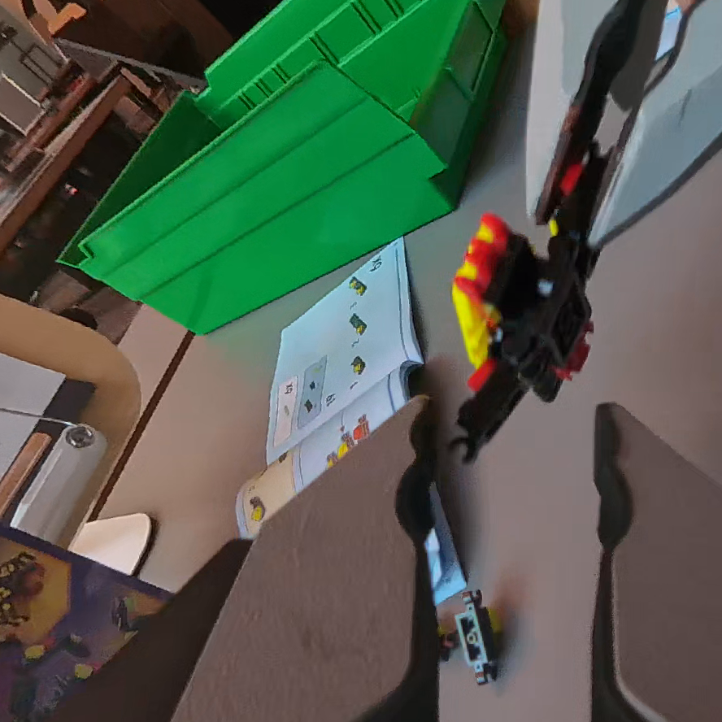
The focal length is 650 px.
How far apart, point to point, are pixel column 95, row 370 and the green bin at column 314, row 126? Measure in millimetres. 175
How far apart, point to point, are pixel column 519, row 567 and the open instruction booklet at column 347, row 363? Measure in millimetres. 184
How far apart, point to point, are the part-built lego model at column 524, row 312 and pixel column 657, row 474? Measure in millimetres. 51
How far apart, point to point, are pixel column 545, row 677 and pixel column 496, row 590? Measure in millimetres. 37
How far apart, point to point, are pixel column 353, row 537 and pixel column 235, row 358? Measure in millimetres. 408
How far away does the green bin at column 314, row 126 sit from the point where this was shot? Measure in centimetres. 37
